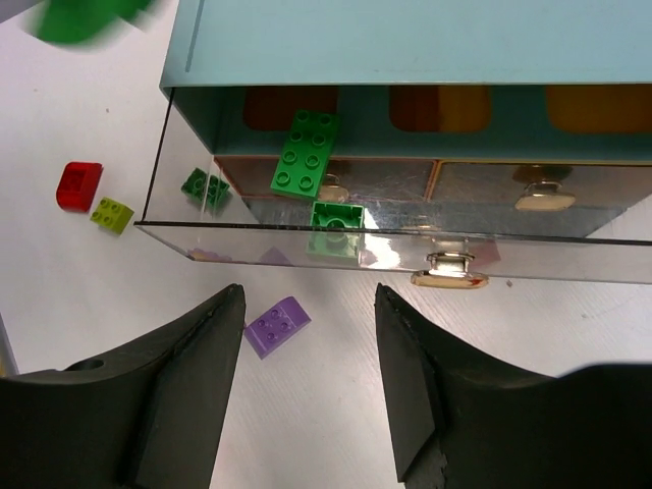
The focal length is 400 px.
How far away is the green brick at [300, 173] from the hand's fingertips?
0.138 metres
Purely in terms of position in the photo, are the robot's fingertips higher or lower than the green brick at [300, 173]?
lower
